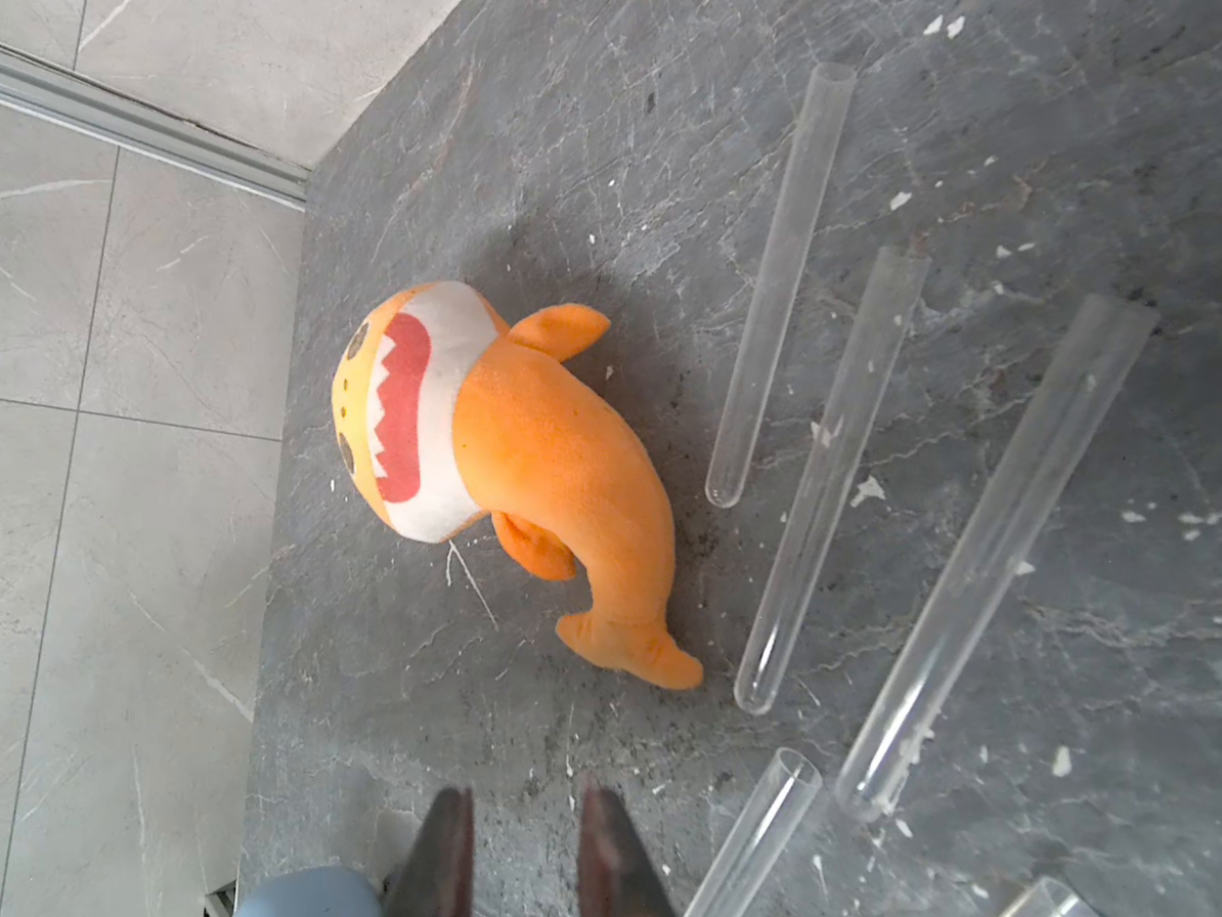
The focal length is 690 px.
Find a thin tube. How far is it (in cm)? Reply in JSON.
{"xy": [1096, 353], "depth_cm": 17.3}
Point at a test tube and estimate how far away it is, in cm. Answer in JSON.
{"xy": [824, 110], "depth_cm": 24.1}
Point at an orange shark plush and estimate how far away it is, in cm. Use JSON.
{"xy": [476, 430], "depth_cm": 28.4}
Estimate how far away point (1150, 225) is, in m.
0.17
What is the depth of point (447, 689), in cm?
40.0
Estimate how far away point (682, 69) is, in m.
0.31
